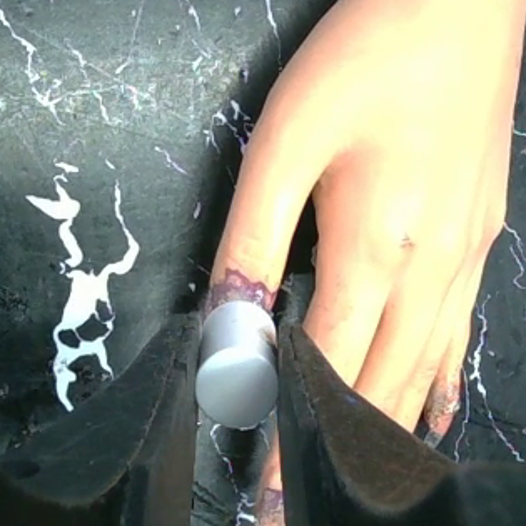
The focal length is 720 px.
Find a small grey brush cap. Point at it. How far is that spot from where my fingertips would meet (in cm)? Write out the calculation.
Where the fingertips would meet: at (236, 338), depth ≈ 14.9 cm
Small grey brush cap: at (237, 386), depth ≈ 13.6 cm
Forward = object depth - fingertip depth = 13.6 - 14.9 = -1.3 cm
Right of the fingertips ≈ 0.1 cm
Down from the fingertips ≈ 0.8 cm
Distance = √(forward² + right² + down²) = √((-1.3)² + 0.1² + 0.8²) = 1.5 cm
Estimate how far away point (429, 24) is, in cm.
18.1
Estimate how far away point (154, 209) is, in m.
0.203
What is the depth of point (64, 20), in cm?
19.1
